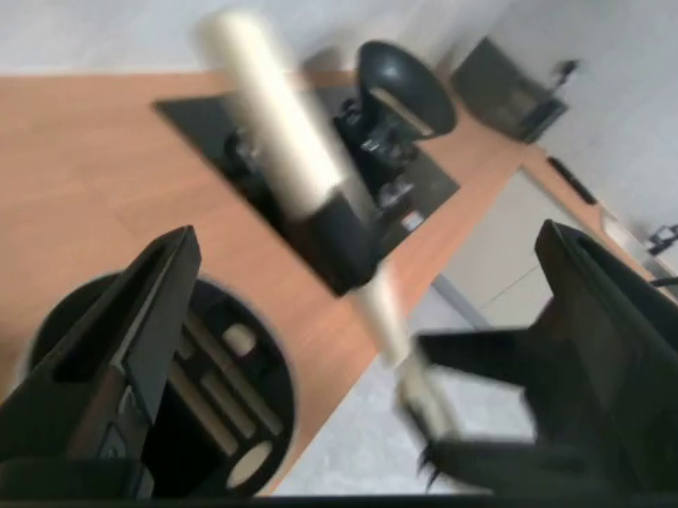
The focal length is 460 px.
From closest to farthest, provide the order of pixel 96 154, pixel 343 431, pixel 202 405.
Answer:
pixel 202 405, pixel 96 154, pixel 343 431

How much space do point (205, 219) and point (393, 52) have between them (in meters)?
0.677

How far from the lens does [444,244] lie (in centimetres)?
93.7

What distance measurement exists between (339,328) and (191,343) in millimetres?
401

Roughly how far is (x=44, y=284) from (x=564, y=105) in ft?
6.232

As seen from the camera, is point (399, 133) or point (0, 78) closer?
point (0, 78)

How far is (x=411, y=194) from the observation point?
38.37 inches

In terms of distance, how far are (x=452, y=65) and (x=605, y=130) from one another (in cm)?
75.1

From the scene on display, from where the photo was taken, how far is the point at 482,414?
206.8cm

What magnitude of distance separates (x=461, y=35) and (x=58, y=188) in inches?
58.36

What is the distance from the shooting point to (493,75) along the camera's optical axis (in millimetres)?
1688

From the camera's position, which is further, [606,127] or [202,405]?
[606,127]

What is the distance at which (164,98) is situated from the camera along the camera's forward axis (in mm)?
701

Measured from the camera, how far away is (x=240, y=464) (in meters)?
0.224

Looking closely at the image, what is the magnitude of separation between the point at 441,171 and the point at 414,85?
219 mm

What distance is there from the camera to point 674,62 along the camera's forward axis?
70.14 inches

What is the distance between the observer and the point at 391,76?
1.071m

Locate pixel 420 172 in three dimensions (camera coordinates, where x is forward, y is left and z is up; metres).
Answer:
(1.068, -0.186, 0.188)

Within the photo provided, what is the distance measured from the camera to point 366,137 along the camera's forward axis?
889mm

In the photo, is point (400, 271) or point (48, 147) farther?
point (400, 271)

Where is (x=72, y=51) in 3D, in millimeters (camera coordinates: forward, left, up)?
(595, 349, 265)

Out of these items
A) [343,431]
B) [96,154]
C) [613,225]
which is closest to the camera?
[96,154]

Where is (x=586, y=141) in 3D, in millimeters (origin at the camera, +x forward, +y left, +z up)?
(2012, -1083, 491)
